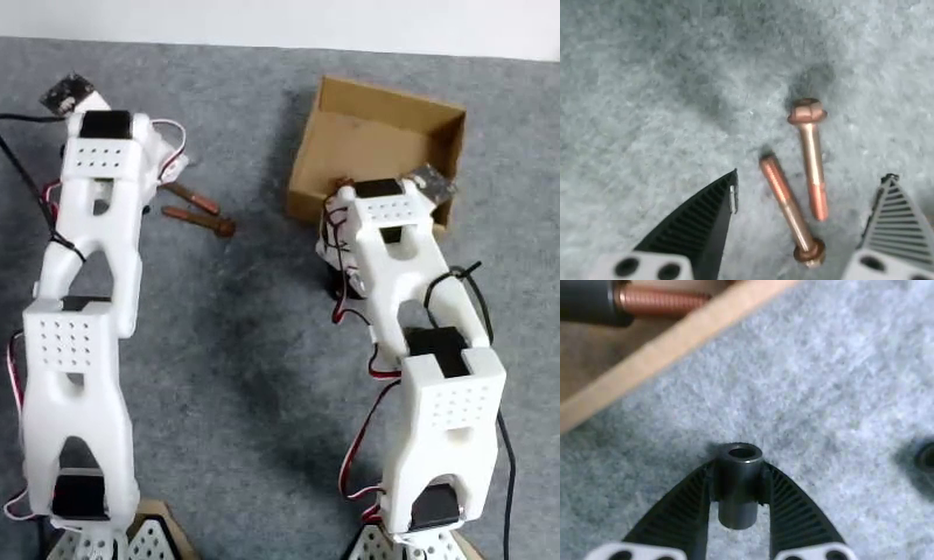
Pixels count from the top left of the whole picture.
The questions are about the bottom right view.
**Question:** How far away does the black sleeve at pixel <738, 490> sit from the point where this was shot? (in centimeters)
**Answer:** 10.9 centimeters

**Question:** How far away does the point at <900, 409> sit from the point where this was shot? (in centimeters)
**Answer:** 10.8 centimeters

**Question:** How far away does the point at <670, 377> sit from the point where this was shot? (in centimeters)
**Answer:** 10.7 centimeters

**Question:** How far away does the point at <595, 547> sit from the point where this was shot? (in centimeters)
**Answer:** 14.3 centimeters

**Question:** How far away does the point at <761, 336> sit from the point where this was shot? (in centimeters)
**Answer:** 10.0 centimeters

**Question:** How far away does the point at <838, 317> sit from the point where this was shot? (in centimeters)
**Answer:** 9.6 centimeters

